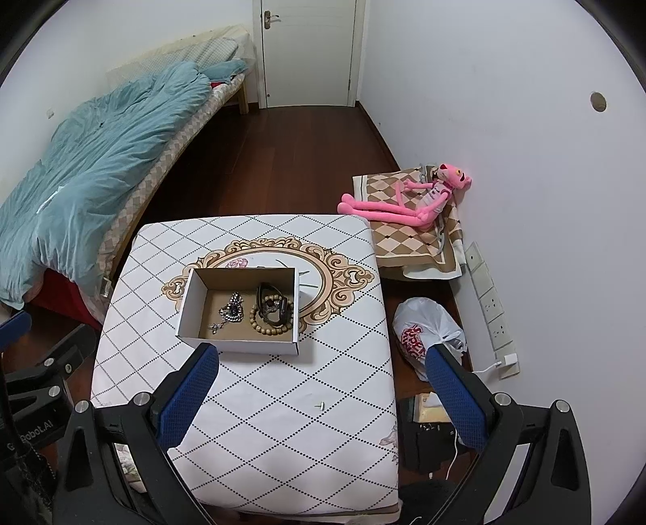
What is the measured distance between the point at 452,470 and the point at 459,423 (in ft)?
2.826

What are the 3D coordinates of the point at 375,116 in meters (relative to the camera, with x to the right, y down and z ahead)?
(0.411, -1.220, 1.604)

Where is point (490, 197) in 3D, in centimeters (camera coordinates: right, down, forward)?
(50.8, -23.2, 59.7)

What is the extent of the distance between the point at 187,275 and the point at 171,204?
1.054 meters

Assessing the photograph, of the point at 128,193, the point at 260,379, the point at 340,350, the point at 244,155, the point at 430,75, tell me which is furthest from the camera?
the point at 244,155

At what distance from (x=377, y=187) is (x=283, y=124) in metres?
1.323

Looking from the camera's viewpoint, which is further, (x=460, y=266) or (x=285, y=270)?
(x=460, y=266)

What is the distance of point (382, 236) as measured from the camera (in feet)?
2.710

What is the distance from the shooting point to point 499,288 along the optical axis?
592 mm

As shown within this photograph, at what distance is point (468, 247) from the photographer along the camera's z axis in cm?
74.2

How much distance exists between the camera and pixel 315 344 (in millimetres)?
388

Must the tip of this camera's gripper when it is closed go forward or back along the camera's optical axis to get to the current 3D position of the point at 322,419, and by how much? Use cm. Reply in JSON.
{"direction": "forward", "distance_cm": 19.5}

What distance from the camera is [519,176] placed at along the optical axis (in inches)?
17.93

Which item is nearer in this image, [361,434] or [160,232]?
[361,434]

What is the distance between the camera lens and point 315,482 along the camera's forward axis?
0.267m

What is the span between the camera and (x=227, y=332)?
390 mm

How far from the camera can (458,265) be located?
747mm

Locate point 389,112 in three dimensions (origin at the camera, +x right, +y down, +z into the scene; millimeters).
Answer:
(438, -1051, 1322)

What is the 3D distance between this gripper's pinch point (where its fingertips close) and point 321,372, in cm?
26.1

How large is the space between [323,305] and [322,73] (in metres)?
2.302

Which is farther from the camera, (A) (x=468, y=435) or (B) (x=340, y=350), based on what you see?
(B) (x=340, y=350)

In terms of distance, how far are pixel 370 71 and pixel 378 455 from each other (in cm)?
233.3

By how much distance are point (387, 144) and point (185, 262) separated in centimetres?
147.9

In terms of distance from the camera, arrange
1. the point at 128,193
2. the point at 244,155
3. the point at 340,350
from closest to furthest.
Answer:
the point at 340,350
the point at 128,193
the point at 244,155

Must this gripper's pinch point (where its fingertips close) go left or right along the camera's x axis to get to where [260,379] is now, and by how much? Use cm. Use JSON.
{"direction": "left", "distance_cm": 9.5}

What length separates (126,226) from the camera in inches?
22.52

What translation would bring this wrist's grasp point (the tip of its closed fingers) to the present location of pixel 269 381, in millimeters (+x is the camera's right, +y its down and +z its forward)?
(-80, 127, 223)
